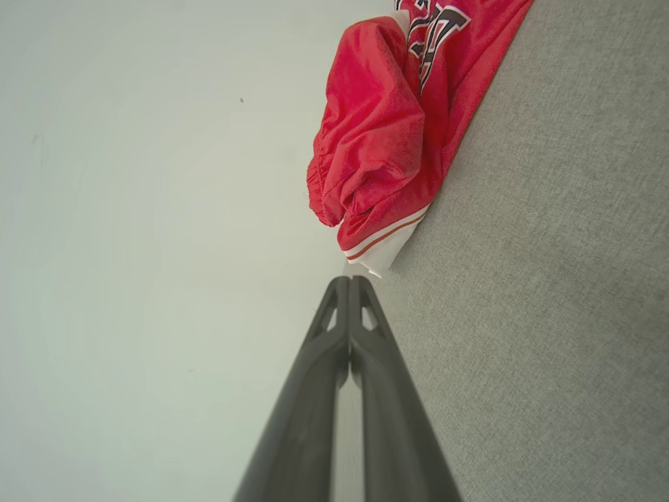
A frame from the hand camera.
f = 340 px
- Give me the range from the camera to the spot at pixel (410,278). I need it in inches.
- It's about 11.7 inches away.
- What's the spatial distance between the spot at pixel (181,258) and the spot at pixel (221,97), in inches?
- They're about 11.5 inches apart.
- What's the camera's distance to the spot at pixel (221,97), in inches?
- 22.8 inches, roughly.
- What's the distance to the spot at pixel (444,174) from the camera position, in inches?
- The spot at pixel (444,174) sits about 10.2 inches away.
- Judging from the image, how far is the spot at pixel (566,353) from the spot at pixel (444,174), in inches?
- Around 6.2 inches, point to point.
